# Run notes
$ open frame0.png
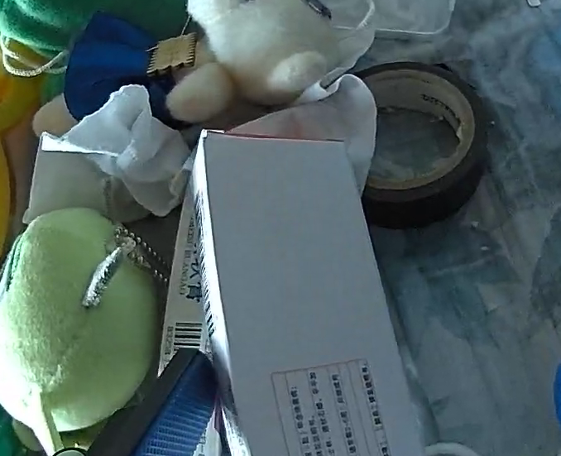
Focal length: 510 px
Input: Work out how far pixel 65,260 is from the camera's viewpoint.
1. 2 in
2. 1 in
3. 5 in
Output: 3.
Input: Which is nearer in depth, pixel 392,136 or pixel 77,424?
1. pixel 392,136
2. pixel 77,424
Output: 2.
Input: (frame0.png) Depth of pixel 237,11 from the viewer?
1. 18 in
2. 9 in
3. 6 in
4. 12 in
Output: 3.
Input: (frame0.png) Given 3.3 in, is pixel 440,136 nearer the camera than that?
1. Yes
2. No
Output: 2.
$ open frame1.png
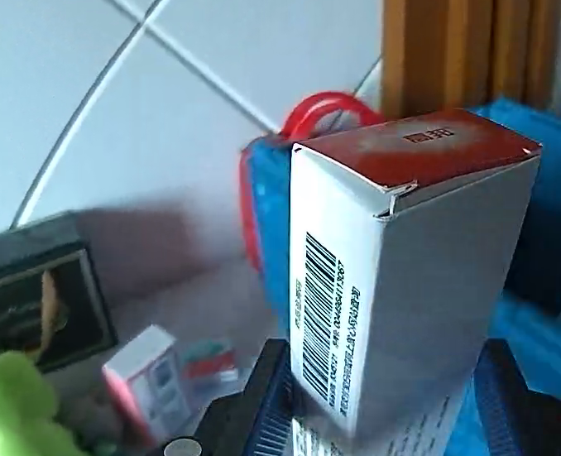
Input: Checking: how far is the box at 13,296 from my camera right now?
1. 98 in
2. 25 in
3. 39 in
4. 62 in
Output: 2.
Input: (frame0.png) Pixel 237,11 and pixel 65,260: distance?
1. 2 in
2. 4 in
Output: 2.
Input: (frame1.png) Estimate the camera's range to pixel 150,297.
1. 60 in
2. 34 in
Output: 2.
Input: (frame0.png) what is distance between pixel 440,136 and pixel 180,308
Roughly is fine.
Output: 4 in
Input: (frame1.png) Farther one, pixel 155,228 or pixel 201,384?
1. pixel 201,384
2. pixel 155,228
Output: 2.
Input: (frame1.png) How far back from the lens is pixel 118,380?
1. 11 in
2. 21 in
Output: 2.
